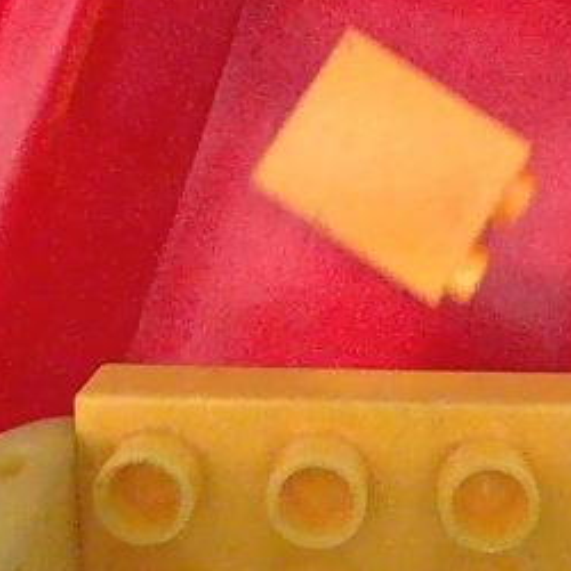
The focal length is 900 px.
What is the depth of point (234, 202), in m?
0.183
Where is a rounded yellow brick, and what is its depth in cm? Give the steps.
Pixel: (149, 485)
Edge pixels: (114, 533), (183, 444)
Apparent span = sqrt((183 - 114)^2 + (533 - 444)^2) = 113 px
Real span: about 1.0 cm
Distance = focal length * real span / apparent span = 900 * 1.0 / 113 = 8.0 cm
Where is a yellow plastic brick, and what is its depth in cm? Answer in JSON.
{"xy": [300, 533], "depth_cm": 8.2}
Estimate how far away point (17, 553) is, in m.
0.075
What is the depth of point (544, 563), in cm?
8.6
